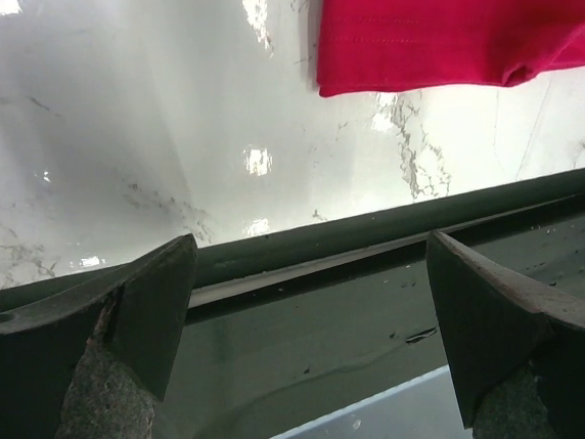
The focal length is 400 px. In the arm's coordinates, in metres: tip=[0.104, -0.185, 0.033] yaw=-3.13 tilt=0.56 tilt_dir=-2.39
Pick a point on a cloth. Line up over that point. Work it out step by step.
Cloth: pixel (415, 16)
Where the gripper would land: (282, 209)
Error right in the image ≈ 0.051 m
Error up in the image ≈ 0.074 m
Image right, in the arm's axes = (cos(yaw), sin(yaw)) = (cos(-3.13), sin(-3.13)) = (-1.000, -0.012)
Image up, in the arm's axes = (-sin(yaw), cos(yaw)) = (0.012, -1.000)
Move = error right · image right + error up · image up = 0.051 · (-1.000, -0.012) + 0.074 · (0.012, -1.000) = (-0.050, -0.075) m
New position = tip + move = (0.104, -0.185) + (-0.050, -0.075) = (0.054, -0.260) m
Distance to move = √((-0.050)² + (-0.075)²) = 0.090 m
Lined up before moving (within 0.02 m)? 0.090 ≥ 0.02, so no
